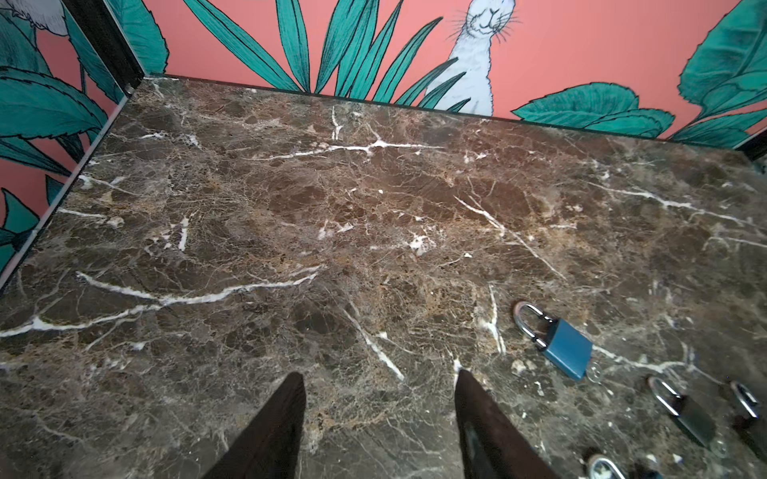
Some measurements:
- Give me the width of the blue padlock located at (565, 346), please.
Options: 1.7 inches | 3.3 inches | 6.4 inches | 12.5 inches
- 1.7 inches
- Give me the range from the camera to the black padlock located at (691, 418).
Options: 16.0 inches | 7.0 inches | 24.1 inches | 10.6 inches
- 10.6 inches
- Distance from the blue padlock located at (565, 346) to the black padlock located at (691, 418)?
Options: 2.6 inches | 5.2 inches
- 5.2 inches
